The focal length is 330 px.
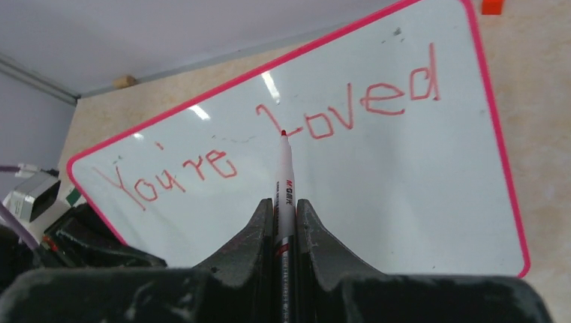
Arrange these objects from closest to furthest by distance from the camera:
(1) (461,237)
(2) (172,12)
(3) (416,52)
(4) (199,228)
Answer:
(3) (416,52) → (1) (461,237) → (4) (199,228) → (2) (172,12)

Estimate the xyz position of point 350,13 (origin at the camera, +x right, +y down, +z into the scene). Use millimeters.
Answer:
(112, -255, 554)

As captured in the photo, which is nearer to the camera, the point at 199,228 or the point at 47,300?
the point at 47,300

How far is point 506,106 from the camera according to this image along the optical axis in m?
0.397

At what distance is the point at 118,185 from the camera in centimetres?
35.8

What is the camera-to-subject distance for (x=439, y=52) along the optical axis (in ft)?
0.781

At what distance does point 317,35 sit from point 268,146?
0.361m

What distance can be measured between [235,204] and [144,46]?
0.509 meters

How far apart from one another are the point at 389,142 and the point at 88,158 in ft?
1.006

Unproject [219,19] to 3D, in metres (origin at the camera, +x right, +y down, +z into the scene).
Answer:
(-0.120, -0.260, 0.593)

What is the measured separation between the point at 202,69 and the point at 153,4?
0.148 metres

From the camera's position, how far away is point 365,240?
33.5 cm

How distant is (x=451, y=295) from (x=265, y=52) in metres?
0.626

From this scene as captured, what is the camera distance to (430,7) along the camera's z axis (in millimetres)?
226

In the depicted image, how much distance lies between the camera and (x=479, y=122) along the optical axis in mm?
256

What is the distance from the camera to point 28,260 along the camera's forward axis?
0.409 m

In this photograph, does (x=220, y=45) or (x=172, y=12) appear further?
(x=220, y=45)

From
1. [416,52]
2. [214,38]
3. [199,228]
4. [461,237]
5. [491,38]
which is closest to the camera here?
[416,52]

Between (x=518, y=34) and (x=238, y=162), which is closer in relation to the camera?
(x=238, y=162)

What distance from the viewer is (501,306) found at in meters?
0.031

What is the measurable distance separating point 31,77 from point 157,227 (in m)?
0.698

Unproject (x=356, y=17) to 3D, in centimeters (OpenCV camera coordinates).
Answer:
(12.3, -25.1, 55.9)

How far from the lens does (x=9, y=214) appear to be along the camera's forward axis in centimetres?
32.9
